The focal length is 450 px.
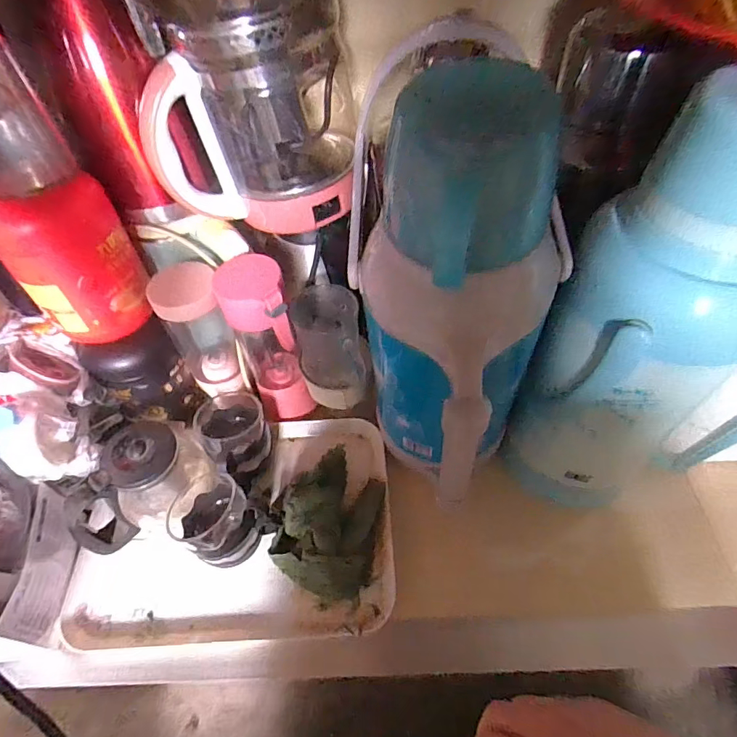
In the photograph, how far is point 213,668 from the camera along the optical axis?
523 mm

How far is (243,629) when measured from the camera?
1.548 feet

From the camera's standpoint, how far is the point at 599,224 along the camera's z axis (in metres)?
0.348

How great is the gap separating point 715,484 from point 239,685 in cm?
64.2

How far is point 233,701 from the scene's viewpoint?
1.755 ft

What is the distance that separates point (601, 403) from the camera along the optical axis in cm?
39.1

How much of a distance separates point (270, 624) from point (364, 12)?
0.698m

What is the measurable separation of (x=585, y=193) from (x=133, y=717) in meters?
0.767

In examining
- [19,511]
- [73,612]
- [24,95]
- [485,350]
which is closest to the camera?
[485,350]

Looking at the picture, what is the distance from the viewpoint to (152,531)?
0.519 meters

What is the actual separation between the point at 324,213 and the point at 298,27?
0.161 metres

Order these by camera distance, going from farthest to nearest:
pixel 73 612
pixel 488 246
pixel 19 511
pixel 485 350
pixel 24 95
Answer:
pixel 73 612 > pixel 19 511 > pixel 24 95 > pixel 485 350 > pixel 488 246

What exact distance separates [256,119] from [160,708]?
0.661m

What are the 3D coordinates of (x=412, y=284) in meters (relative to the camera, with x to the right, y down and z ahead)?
(0.032, -0.061, 0.330)

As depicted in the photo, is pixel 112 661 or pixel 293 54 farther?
pixel 112 661

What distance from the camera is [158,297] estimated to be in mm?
464

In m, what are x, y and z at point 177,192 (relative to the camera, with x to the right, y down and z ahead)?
(-0.184, -0.169, 0.432)

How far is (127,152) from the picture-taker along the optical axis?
44.3 centimetres

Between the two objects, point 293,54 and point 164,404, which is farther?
point 164,404

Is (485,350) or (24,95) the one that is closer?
(485,350)

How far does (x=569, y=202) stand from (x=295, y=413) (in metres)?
0.407

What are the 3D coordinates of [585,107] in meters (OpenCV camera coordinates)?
(0.202, -0.242, 0.418)

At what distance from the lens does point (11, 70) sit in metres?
0.360
